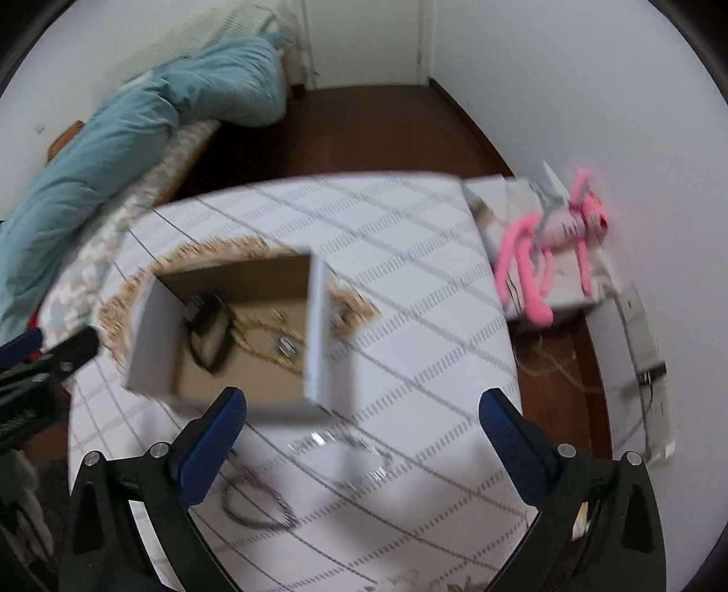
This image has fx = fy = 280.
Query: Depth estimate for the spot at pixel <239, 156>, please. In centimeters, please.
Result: 120.6
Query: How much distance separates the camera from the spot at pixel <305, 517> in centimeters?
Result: 18.5
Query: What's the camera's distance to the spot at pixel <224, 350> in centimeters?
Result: 24.7
